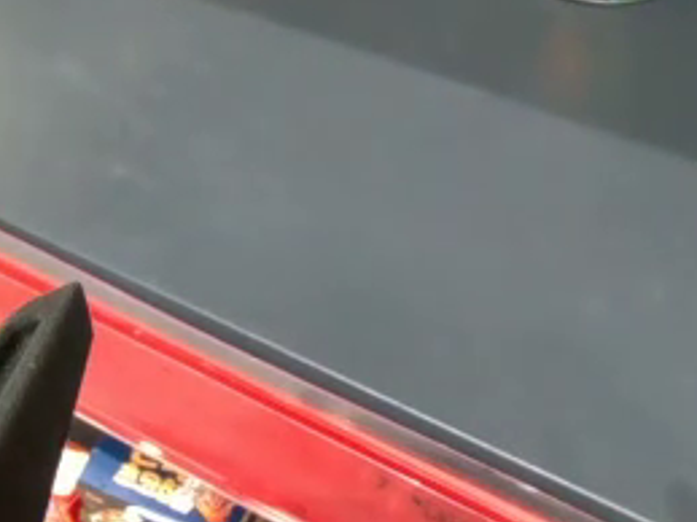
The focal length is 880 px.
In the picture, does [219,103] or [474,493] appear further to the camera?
[219,103]

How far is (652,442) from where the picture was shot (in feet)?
0.835

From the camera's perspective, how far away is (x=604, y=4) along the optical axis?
1.350 feet

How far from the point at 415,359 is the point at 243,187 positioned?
0.312 ft

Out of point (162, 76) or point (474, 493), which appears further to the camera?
point (162, 76)

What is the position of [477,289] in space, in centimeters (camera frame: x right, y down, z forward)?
(4.3, 1.0, 29.2)

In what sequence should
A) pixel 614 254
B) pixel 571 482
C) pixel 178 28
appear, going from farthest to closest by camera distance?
1. pixel 178 28
2. pixel 614 254
3. pixel 571 482

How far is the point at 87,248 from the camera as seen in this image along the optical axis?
297mm

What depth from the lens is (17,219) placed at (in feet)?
1.007

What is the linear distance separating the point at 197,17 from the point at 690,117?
21.1 cm

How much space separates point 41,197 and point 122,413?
81mm

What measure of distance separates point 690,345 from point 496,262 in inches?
2.69

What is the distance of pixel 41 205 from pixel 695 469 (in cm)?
23.0

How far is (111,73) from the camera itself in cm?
36.6

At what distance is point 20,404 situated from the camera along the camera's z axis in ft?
0.328

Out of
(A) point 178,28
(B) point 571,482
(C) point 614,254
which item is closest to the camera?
(B) point 571,482

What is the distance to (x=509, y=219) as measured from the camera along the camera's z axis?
0.316 metres

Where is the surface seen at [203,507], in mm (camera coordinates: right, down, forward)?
(-86, 146, 513)

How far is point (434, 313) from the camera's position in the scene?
28.5cm

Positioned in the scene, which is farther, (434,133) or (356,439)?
(434,133)

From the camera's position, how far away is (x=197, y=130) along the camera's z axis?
1.121 ft

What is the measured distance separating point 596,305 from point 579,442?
0.054 meters

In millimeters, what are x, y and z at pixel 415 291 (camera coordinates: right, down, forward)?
(22, 11, 291)
